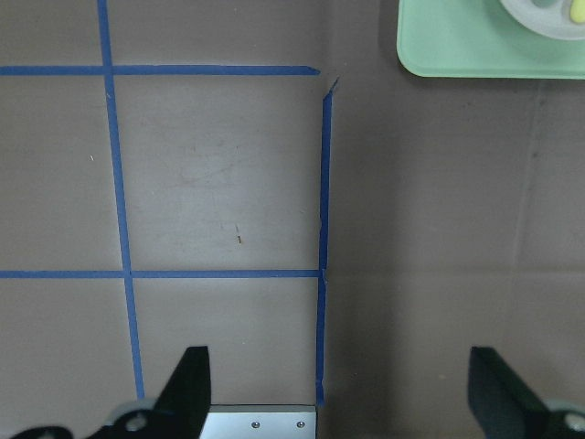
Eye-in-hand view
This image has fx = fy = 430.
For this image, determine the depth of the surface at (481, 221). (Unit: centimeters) The surface at (481, 221) sits about 52.3 cm away.
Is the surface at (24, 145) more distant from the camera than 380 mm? Yes
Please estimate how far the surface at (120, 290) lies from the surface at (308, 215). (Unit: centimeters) Around 25.4 cm, point to point.
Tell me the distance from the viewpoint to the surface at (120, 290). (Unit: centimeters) Roughly 53.5 cm from the viewpoint.
